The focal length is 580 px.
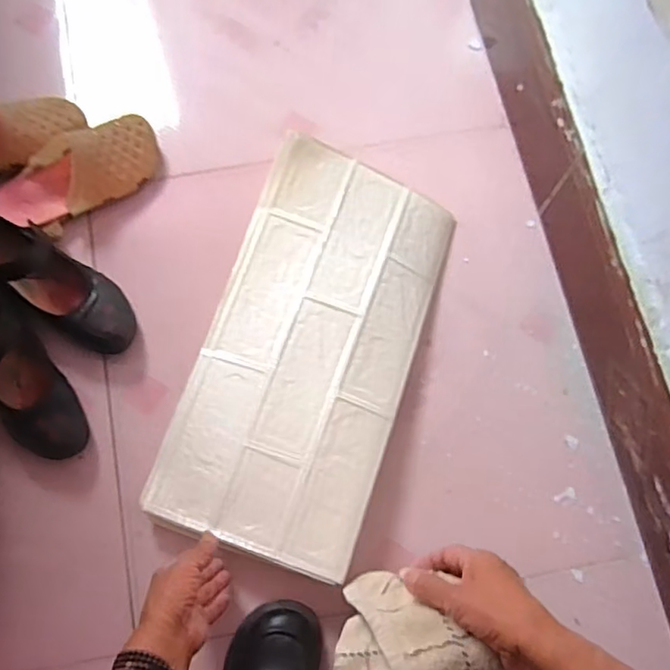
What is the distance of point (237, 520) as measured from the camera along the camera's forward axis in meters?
0.61

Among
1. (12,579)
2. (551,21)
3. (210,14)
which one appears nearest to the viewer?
(12,579)

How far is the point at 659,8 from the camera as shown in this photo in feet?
1.99

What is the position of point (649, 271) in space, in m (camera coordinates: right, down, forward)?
(0.322, -0.055, 0.645)

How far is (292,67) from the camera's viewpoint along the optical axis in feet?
2.97

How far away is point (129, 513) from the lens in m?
0.65

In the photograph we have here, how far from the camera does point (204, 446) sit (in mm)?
646

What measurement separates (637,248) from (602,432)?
0.722 ft

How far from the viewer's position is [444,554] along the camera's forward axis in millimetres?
490

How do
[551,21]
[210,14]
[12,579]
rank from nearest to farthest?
[12,579], [551,21], [210,14]

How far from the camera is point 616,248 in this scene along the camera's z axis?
2.237 ft

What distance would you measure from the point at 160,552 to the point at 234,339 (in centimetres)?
26.8

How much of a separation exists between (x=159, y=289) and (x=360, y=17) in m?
0.51

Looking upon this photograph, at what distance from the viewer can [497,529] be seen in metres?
0.68

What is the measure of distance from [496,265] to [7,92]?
2.458 feet

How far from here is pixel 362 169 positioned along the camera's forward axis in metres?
0.79

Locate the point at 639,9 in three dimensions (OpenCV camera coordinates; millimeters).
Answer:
(284, -296, 633)

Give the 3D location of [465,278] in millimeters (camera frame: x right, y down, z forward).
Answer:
(167, -62, 794)

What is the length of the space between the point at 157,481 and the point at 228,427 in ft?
0.34

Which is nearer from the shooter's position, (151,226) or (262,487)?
(262,487)

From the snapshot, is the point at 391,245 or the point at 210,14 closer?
the point at 391,245

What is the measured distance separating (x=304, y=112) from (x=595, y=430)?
1.895 feet
